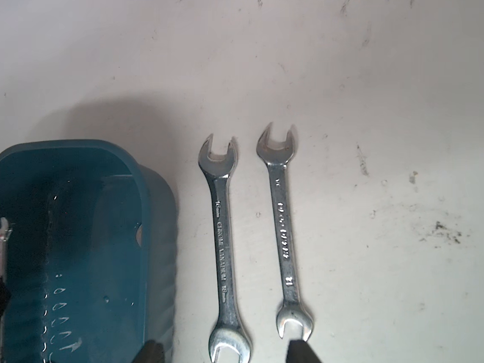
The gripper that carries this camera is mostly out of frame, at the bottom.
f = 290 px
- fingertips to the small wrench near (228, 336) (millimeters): 139
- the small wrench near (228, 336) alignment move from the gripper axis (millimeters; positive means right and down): 5, 105
